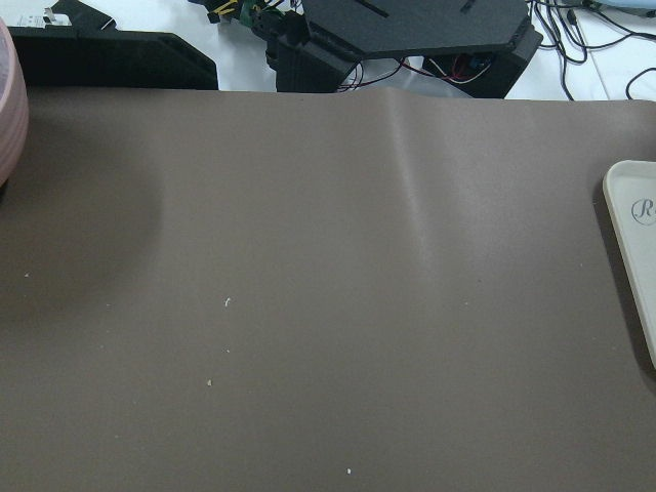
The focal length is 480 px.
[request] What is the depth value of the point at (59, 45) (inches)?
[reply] 15.0 in.
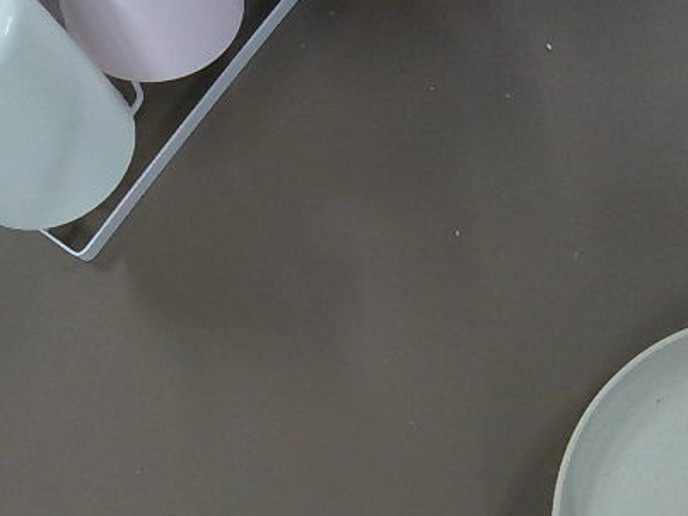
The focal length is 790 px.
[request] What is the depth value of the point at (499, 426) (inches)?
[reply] 15.1 in.
